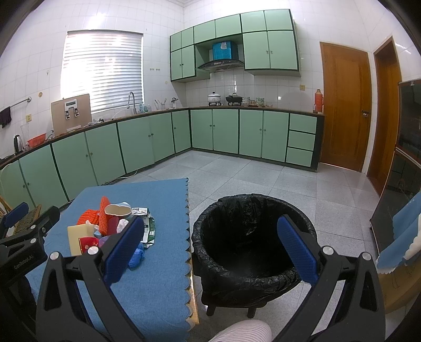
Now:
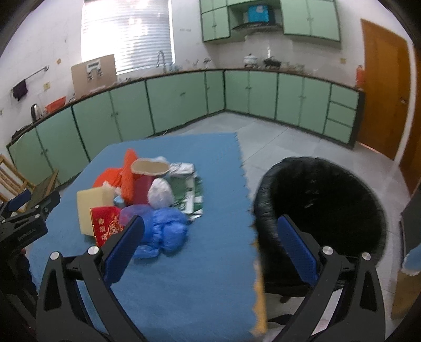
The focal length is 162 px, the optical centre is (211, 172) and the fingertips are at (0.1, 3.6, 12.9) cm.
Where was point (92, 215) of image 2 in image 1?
[80, 242]
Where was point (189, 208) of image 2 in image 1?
[145, 239]
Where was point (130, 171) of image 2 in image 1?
[105, 213]
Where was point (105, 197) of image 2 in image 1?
[88, 231]
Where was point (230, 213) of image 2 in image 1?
[173, 242]
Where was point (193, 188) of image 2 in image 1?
[148, 225]
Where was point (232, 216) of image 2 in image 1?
[175, 243]
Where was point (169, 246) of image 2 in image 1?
[132, 263]
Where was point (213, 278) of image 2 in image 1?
[160, 283]
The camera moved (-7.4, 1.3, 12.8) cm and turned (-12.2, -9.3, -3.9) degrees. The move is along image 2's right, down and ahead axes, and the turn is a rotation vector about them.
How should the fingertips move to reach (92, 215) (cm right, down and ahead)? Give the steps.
Match in image 1: (80, 242)
Lens distortion: too large to triangulate
Depth ~ 19.8 cm
Right of the camera ~ -18.9 cm
Down from the camera ~ 6.8 cm
From the fingertips = (right, down, depth) - fingertips = (-18.9, 6.8, 19.8) - (0.1, 3.6, 12.9) = (-19.0, 3.2, 6.9) cm
Between the fingers? no
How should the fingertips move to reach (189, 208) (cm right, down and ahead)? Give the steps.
Match in image 1: (145, 239)
Lens distortion: too large to triangulate
Depth ~ 29.1 cm
Right of the camera ~ -4.1 cm
Down from the camera ~ 6.7 cm
From the fingertips = (right, down, depth) - fingertips = (-4.1, 6.7, 29.1) - (0.1, 3.6, 12.9) = (-4.2, 3.1, 16.2) cm
Between the fingers? no
